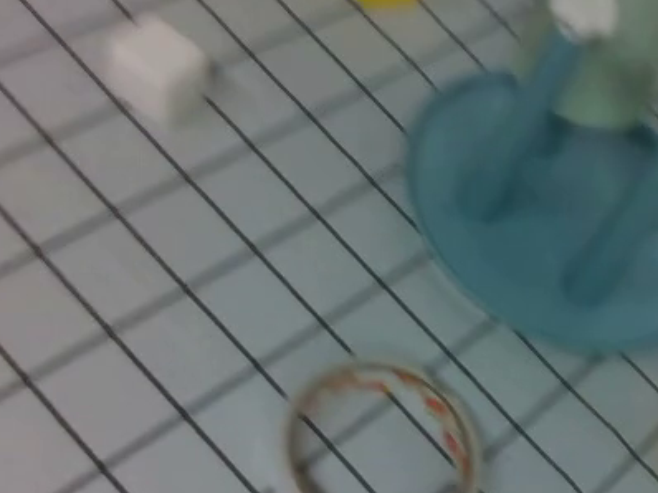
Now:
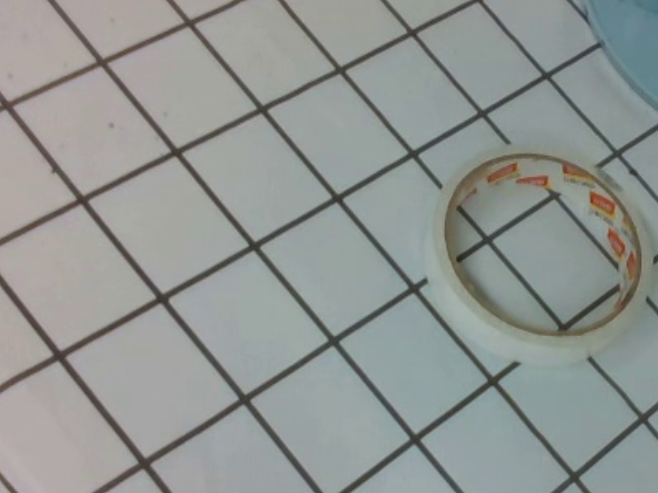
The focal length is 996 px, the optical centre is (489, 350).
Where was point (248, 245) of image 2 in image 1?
[97, 468]
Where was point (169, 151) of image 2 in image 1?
[23, 381]
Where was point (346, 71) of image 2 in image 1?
[193, 292]
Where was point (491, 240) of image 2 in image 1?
[334, 445]
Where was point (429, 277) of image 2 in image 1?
[274, 488]
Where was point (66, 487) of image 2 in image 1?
out of view
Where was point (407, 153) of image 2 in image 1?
[254, 367]
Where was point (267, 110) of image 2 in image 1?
[116, 334]
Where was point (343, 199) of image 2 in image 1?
[191, 417]
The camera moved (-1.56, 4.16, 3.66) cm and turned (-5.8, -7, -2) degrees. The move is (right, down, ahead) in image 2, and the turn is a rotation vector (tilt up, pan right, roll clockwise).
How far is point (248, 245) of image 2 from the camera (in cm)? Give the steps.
Same point in image 1: (97, 468)
Lens distortion: small
Corrected for the turn = (97, 468) rotated by (5.8, 7, 2) degrees = (232, 353)
Disparity in y = 353 - 245 = 108 px
Pixels from centre = 353 - 350 = 3 px
Depth = (focal length * move down - pixels from centre * move ahead) / disparity = (996 * 4.16 - 3 * 3.66) / 108 = (4143.36 - 10.98) / 108 = 4132.38 / 108 = 38.3 cm
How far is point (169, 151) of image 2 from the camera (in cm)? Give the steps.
Same point in image 1: (23, 381)
Lens distortion: small
Corrected for the turn = (23, 381) rotated by (5.8, 7, 2) degrees = (164, 267)
Disparity in y = 267 - 151 = 116 px
Pixels from centre = 267 - 350 = -83 px
Depth = (focal length * move down - pixels from centre * move ahead) / disparity = (996 * 4.16 - (-83) * 3.66) / 116 = (4143.36 - (-303.78)) / 116 = 4447.14 / 116 = 38.3 cm
